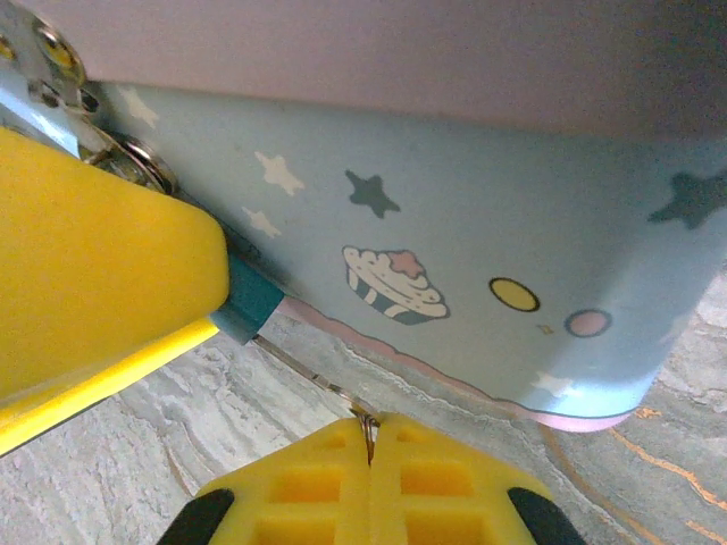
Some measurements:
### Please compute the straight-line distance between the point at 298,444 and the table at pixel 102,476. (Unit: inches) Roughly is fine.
It comes to 6in.

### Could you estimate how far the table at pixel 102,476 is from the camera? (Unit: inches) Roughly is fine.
It's about 7in away.

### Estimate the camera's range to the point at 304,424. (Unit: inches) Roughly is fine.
I'd estimate 6in.

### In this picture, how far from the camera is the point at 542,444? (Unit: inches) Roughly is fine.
The point at 542,444 sits about 5in away.

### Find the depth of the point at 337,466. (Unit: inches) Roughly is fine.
Its depth is about 3in.

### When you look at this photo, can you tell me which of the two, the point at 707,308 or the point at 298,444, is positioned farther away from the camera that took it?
The point at 707,308 is deeper.

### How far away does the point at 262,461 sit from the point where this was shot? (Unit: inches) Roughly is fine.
Somewhere near 3in.

